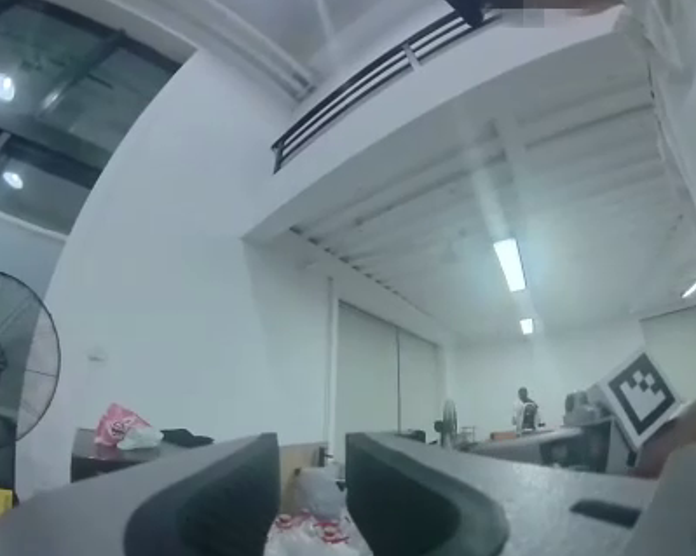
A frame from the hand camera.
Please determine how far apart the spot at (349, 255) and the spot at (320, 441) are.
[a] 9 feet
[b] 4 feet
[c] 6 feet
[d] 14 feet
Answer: [c] 6 feet
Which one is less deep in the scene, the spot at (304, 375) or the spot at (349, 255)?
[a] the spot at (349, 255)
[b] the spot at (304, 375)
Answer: [b] the spot at (304, 375)
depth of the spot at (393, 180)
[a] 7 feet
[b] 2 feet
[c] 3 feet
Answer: [a] 7 feet
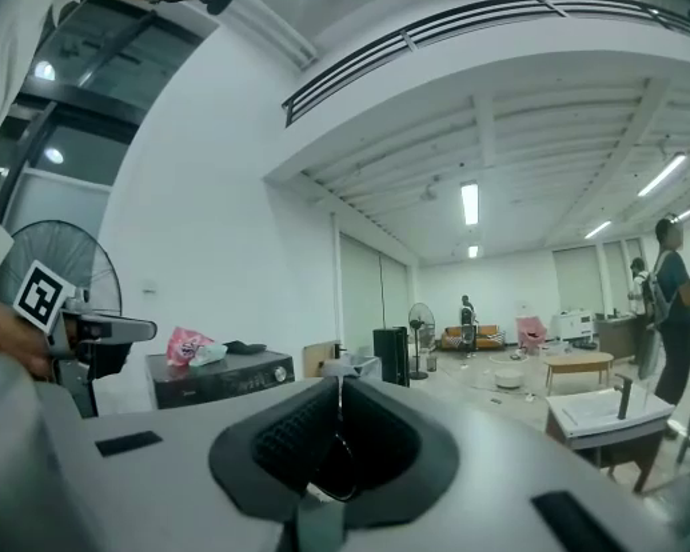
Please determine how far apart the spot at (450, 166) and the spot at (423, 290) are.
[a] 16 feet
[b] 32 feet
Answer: [a] 16 feet
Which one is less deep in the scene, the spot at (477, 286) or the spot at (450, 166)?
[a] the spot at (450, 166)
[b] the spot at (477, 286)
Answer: [a] the spot at (450, 166)
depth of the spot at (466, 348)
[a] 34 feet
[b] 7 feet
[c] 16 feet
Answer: [c] 16 feet
